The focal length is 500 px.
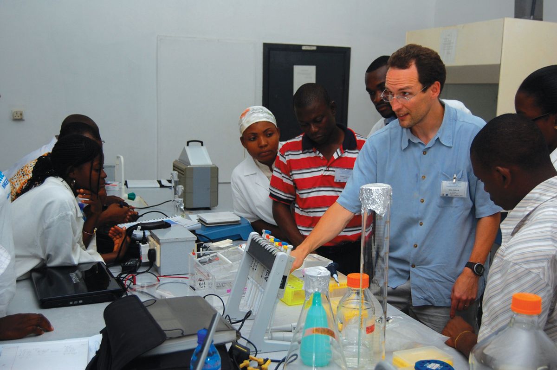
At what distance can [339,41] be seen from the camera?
200 inches

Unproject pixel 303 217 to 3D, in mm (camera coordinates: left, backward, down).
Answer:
(-123, -2410, 157)

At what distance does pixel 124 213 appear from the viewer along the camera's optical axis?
7.89 ft

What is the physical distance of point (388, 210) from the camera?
126 centimetres

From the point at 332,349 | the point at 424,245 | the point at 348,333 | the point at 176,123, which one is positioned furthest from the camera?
the point at 176,123

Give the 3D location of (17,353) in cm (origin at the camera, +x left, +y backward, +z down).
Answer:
(70, -133, 45)

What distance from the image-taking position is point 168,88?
4578mm

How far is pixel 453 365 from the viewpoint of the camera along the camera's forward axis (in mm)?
1254

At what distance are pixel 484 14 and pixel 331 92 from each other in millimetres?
1590

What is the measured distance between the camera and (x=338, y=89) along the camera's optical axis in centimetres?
509

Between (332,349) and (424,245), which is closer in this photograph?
(332,349)

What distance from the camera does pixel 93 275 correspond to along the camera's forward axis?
186 cm

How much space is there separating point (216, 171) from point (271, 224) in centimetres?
66

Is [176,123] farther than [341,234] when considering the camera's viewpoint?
Yes

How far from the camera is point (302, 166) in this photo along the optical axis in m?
2.40

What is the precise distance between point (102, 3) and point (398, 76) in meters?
3.46

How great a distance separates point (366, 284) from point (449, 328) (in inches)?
17.5

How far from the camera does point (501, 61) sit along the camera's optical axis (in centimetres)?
341

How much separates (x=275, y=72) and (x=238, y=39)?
1.54ft

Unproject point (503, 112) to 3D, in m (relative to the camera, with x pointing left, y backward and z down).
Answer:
(-1.56, -3.44, -0.50)

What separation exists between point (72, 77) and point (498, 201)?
3.95 metres

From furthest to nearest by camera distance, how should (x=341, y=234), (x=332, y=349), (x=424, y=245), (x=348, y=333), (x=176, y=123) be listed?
1. (x=176, y=123)
2. (x=341, y=234)
3. (x=424, y=245)
4. (x=348, y=333)
5. (x=332, y=349)

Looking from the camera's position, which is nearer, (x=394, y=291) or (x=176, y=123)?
(x=394, y=291)
